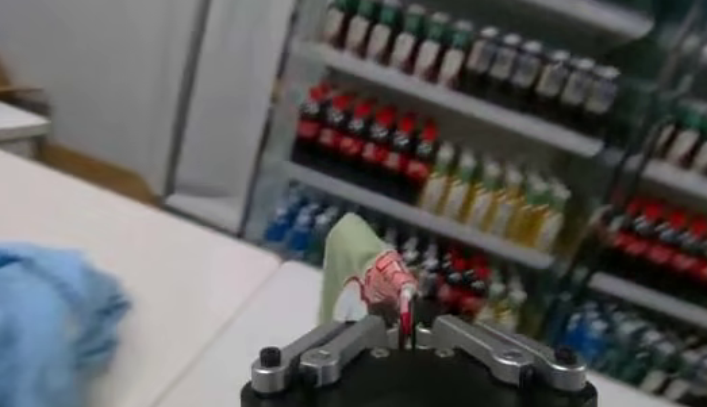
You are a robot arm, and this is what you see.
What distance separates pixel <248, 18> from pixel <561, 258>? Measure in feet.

5.1 ft

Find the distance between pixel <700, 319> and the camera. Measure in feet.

4.2 ft

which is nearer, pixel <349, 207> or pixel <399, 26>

Pixel <399, 26>

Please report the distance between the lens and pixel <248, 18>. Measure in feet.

6.3 ft

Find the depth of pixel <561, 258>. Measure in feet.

4.2 ft

